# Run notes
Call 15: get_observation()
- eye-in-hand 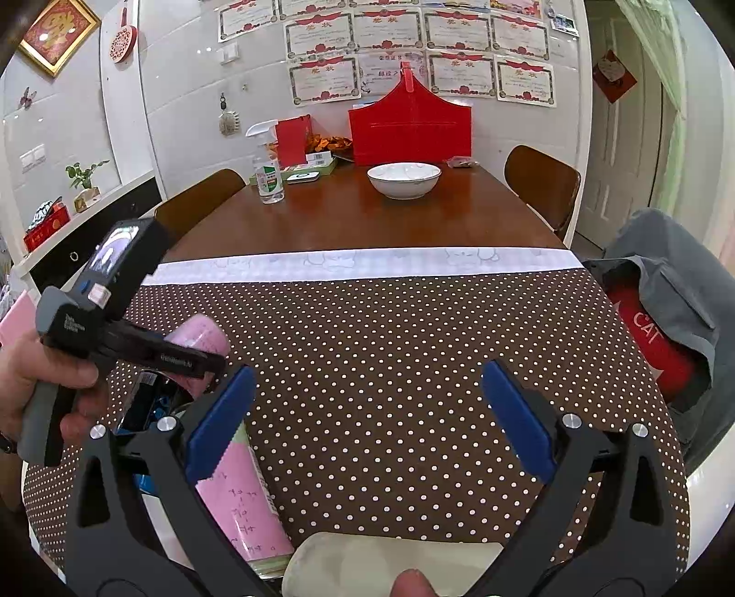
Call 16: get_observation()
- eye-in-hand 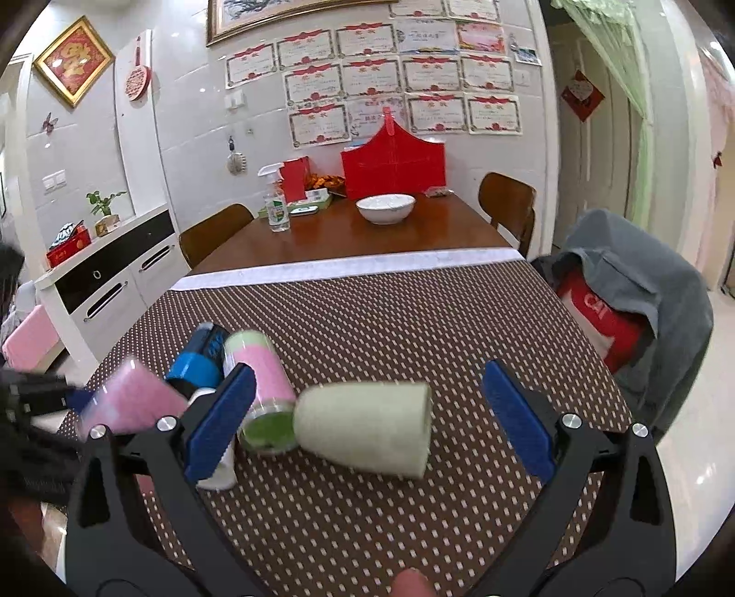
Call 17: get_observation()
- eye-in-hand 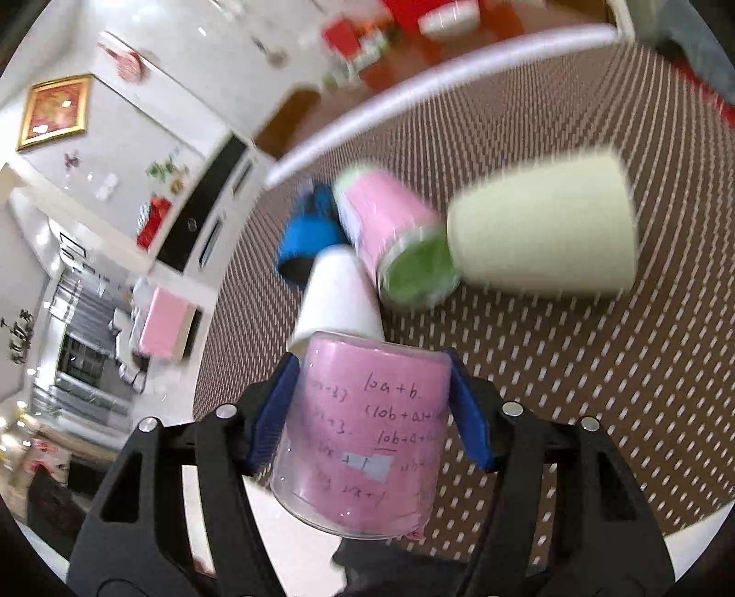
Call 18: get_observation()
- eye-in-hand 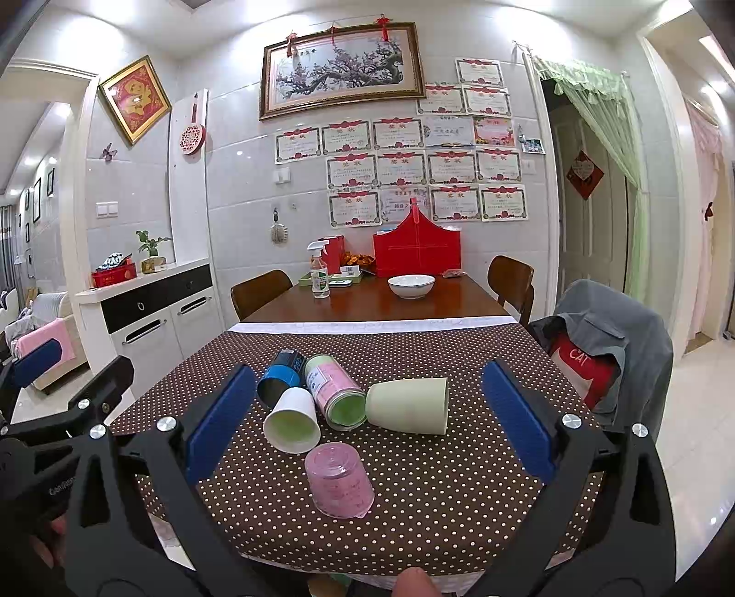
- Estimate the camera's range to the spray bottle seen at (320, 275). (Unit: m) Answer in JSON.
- {"result_m": 1.07}
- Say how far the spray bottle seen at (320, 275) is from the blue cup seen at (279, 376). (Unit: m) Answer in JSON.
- {"result_m": 0.68}
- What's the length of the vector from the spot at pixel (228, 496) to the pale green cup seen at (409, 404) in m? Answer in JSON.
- {"result_m": 0.26}
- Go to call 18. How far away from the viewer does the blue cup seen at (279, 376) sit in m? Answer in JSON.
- {"result_m": 0.41}
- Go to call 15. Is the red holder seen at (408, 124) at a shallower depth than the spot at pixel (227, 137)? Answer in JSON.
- {"result": true}
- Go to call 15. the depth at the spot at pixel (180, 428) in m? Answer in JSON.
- {"result_m": 0.06}
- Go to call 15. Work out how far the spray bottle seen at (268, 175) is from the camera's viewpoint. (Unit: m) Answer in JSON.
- {"result_m": 0.65}
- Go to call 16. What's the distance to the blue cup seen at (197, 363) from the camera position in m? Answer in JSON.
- {"result_m": 0.27}
